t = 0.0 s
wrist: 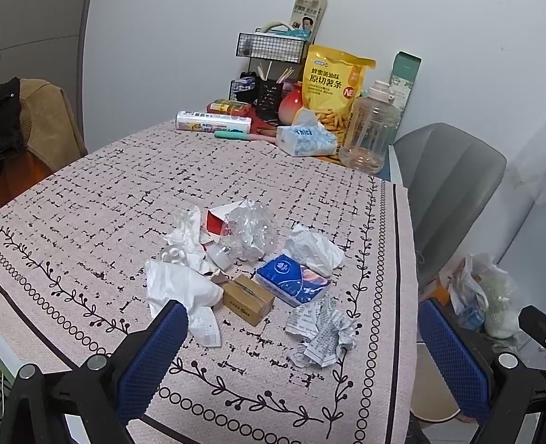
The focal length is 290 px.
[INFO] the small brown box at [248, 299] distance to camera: 0.280 meters
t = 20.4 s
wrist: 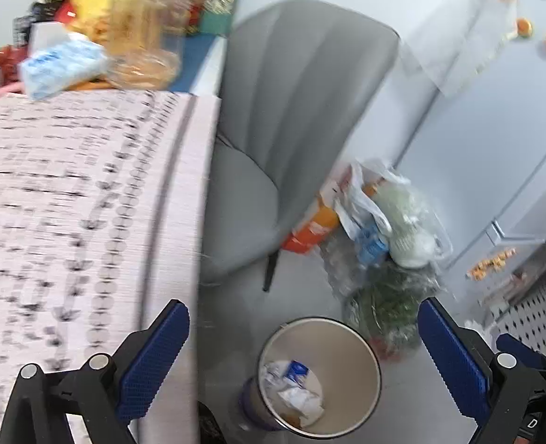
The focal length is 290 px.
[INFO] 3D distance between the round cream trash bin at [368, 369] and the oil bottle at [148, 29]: 0.692 meters
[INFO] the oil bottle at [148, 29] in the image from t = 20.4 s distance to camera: 0.298 meters
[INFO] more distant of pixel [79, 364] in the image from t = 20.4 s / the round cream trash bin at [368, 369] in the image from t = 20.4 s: The round cream trash bin at [368, 369] in the image from t = 20.4 s
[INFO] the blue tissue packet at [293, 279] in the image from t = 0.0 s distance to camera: 0.318 meters
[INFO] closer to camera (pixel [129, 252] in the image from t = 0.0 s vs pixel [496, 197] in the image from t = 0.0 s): Pixel [129, 252] in the image from t = 0.0 s
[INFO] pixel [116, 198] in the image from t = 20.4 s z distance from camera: 0.223 meters
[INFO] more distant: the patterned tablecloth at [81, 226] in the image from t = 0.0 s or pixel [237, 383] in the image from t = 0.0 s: The patterned tablecloth at [81, 226] in the image from t = 0.0 s
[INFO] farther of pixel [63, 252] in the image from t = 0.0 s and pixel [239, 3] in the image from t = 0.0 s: Pixel [239, 3] in the image from t = 0.0 s
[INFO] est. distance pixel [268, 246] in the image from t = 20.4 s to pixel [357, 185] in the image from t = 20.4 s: 0.452 meters
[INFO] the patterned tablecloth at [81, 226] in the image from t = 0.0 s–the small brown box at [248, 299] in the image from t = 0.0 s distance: 0.275 meters
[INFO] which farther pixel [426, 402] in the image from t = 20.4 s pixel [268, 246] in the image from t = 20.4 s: Pixel [426, 402] in the image from t = 20.4 s
